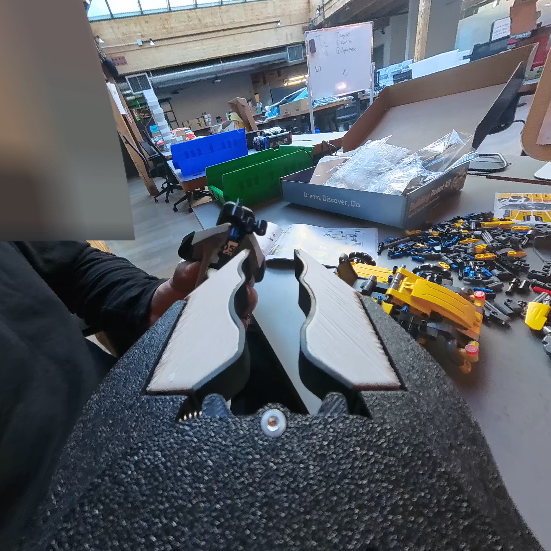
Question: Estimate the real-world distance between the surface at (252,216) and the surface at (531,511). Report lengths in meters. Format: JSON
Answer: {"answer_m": 0.232}

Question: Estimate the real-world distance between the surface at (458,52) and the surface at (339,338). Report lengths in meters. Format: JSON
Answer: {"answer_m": 5.594}

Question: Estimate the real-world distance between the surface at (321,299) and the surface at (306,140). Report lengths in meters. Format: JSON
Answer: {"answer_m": 1.167}

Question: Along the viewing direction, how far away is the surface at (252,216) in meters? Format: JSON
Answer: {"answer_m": 0.152}

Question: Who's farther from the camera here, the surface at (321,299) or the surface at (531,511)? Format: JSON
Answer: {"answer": "surface at (531,511)"}

